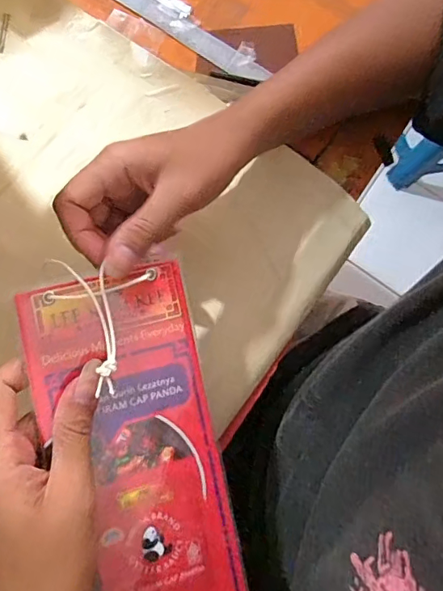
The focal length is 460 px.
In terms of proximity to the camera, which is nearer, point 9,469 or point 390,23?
point 9,469

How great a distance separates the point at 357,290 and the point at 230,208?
910 mm

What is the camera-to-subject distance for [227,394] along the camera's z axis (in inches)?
15.46

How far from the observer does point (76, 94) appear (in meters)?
0.394

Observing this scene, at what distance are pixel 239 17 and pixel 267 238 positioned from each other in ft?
0.769

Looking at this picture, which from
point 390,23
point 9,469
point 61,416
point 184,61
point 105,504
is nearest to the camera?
point 9,469

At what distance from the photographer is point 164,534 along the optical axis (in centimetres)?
32.2

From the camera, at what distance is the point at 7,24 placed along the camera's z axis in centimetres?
37.6

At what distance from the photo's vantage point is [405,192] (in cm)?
128.8

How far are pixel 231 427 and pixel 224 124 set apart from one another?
23.5 cm

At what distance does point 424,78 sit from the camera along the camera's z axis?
1.299ft

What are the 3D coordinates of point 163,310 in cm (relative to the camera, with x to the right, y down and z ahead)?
(-4.0, 0.7, 30.6)

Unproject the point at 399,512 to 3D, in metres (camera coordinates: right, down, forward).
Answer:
(0.085, 0.102, 0.274)

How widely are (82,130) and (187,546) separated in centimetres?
33.2

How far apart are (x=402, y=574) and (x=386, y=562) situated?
0.038ft

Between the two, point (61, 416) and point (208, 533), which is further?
point (208, 533)

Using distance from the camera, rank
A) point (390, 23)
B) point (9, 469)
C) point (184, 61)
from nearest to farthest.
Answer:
1. point (9, 469)
2. point (390, 23)
3. point (184, 61)

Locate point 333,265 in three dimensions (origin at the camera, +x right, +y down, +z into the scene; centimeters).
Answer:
(9.3, -3.1, 41.6)

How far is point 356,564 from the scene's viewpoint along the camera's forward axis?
285 mm

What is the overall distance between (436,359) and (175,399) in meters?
0.156

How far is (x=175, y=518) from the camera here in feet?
1.061

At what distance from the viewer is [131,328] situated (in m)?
0.300

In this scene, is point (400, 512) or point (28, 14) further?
point (28, 14)
